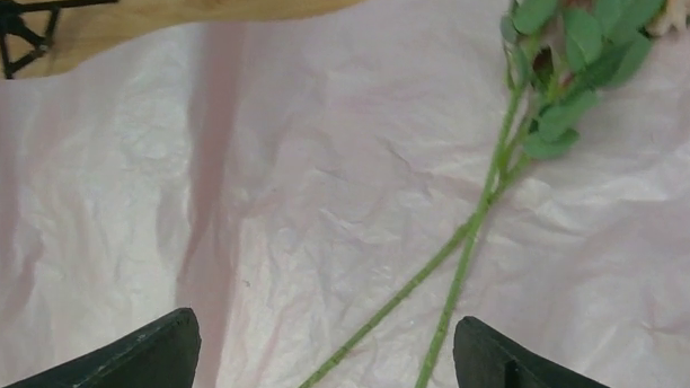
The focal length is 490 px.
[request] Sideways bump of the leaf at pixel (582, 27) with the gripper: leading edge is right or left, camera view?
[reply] right
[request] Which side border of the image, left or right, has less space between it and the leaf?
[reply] right
